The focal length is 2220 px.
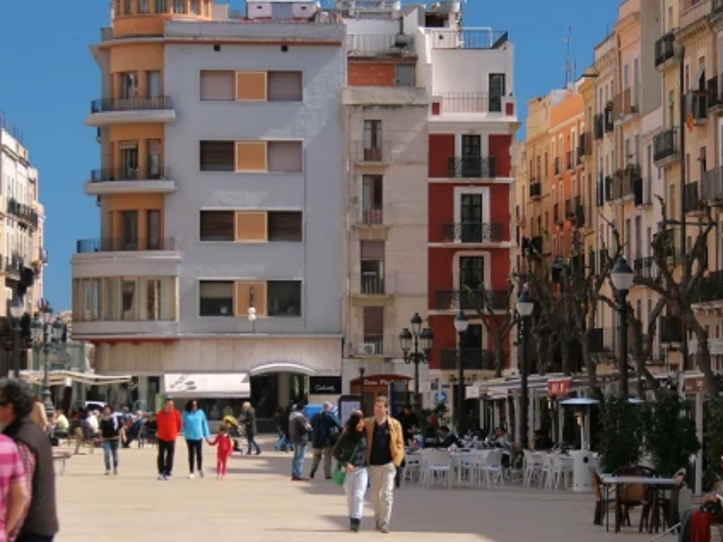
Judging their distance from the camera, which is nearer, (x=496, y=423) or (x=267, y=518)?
(x=267, y=518)

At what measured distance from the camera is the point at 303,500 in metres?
36.7

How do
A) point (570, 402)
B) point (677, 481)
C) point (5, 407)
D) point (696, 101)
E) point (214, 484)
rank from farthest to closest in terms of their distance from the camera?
point (696, 101)
point (570, 402)
point (214, 484)
point (677, 481)
point (5, 407)

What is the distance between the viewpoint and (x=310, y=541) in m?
25.5

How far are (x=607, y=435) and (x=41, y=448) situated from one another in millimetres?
24152

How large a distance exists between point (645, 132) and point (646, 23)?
12.6 ft

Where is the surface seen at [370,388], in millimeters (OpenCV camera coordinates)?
(292, 4032, 75847)

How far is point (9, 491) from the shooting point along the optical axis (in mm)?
11227

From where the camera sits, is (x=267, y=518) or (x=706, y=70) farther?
(x=706, y=70)

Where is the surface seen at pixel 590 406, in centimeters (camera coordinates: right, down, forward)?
(595, 352, 5799)

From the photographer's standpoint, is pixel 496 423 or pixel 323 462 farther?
pixel 496 423

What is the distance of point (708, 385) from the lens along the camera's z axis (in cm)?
3626

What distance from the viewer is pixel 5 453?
11.1m

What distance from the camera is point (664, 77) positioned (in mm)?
76401

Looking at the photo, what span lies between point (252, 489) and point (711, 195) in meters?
30.8

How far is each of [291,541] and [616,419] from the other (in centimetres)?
1046

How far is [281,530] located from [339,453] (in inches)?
48.2

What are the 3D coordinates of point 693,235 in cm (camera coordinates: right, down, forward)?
(1069, -115, 7214)

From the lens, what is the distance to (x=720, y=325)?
68920 millimetres

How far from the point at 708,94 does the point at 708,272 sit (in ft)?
18.1

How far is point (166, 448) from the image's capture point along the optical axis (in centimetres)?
4482

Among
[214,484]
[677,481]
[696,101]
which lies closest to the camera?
[677,481]

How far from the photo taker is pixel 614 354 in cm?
7944
